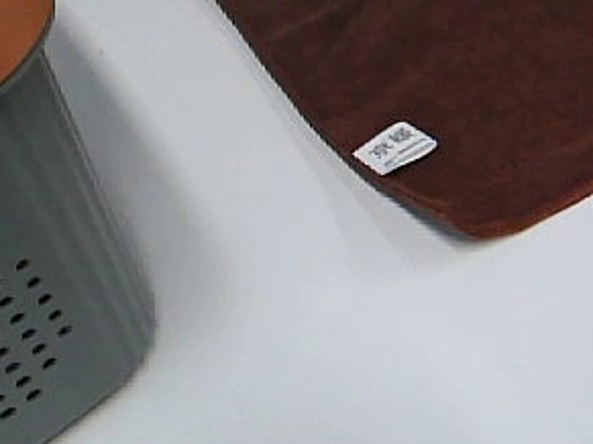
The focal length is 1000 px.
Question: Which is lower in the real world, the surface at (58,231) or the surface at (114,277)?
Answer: surface at (114,277)

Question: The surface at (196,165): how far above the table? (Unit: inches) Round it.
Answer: 0

